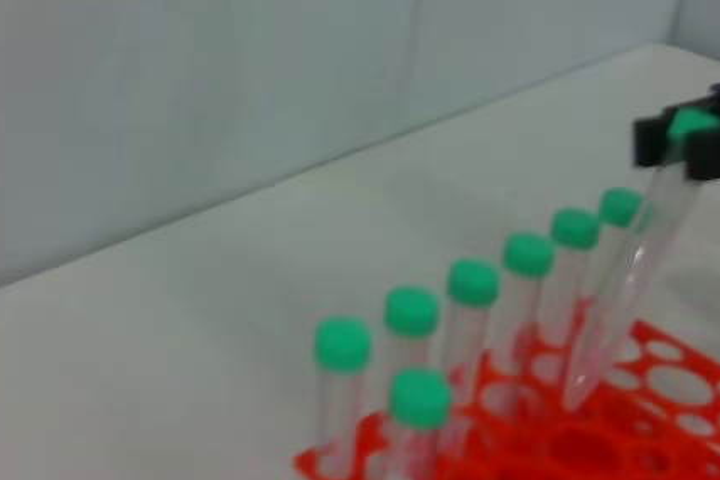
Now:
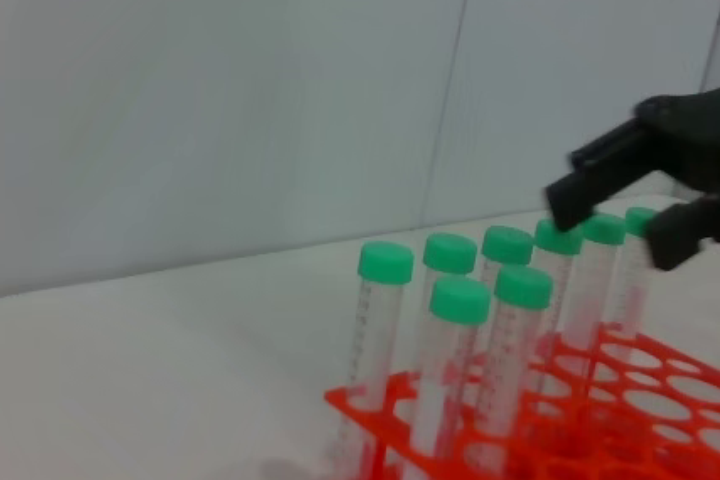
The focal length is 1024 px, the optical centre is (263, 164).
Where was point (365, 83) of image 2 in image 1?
[330, 10]
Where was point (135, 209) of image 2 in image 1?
[97, 190]
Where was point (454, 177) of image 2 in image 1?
[434, 79]
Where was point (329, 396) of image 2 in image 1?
[299, 462]
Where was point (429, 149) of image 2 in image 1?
[405, 57]
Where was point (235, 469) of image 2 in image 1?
out of view
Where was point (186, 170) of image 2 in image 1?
[146, 141]
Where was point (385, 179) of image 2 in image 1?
[360, 98]
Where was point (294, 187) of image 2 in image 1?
[264, 129]
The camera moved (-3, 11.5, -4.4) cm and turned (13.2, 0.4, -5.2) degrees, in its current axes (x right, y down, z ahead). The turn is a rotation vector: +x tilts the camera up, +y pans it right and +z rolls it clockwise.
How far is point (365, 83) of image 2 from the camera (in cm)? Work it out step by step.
Match in image 1: (330, 10)
Lens distortion: small
Without the rotation = (330, 10) rotated by (-13.2, -0.4, 5.2) degrees = (325, 253)
Disparity in y = 253 - 83 = 170 px
Pixels from centre = 253 - 164 = 89 px
Depth = (focal length * move down - pixels from centre * move ahead) / disparity = (1024 * 11.5 - 89 * (-4.4)) / 170 = (11776 - (-391.6)) / 170 = 12167.6 / 170 = 71.6 cm
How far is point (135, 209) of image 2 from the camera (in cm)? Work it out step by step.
Match in image 1: (97, 190)
Lens distortion: small
Without the rotation = (97, 190) rotated by (-13.2, -0.4, 5.2) degrees = (72, 415)
Disparity in y = 415 - 209 = 206 px
Pixels from centre = 415 - 164 = 251 px
Depth = (focal length * move down - pixels from centre * move ahead) / disparity = (1024 * 11.5 - 251 * (-4.4)) / 206 = (11776 - (-1104.4)) / 206 = 12880.4 / 206 = 62.5 cm
